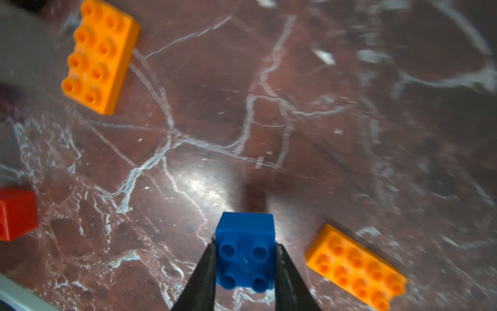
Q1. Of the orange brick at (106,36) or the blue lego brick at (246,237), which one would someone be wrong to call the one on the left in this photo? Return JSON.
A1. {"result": "the blue lego brick"}

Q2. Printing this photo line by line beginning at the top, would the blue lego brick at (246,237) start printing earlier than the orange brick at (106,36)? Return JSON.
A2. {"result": "no"}

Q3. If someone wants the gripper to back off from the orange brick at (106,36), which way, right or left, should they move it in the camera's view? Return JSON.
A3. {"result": "right"}

